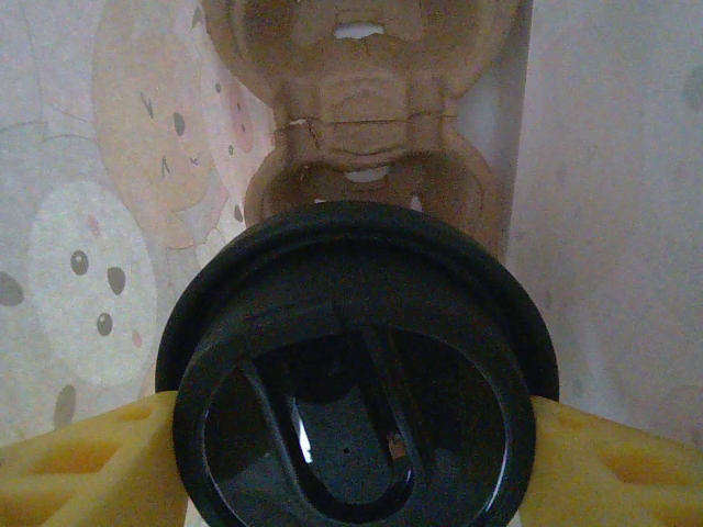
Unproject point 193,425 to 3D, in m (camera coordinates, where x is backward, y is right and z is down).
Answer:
(-0.076, -0.028, 0.029)

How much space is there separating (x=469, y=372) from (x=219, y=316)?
48 mm

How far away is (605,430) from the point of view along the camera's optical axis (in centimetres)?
7.4

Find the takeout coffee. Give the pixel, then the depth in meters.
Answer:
(357, 373), 0.078 meters

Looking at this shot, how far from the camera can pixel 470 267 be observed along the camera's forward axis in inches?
3.40

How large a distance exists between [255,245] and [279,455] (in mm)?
40

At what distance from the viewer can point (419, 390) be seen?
79mm

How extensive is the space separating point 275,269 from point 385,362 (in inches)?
1.13

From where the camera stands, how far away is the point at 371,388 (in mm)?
79

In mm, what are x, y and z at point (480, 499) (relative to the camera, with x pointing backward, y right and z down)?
(-83, 25, 45)

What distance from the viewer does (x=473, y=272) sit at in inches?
3.43

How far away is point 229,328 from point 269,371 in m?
0.011

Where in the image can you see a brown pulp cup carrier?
[363,99]

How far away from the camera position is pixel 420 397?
0.079 meters

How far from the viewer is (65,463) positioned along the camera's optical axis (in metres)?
0.070

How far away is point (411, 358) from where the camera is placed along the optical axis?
78 millimetres
